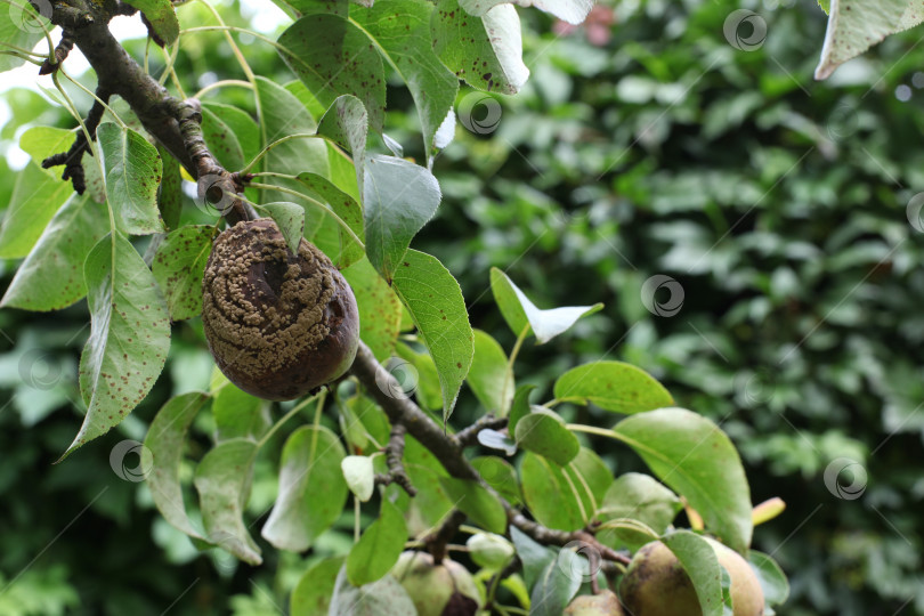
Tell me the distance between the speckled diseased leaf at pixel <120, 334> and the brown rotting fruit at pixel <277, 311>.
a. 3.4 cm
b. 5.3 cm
b
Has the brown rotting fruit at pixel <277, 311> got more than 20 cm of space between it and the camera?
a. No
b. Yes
b
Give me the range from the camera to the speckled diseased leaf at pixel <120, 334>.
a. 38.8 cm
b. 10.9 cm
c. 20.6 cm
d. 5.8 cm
a
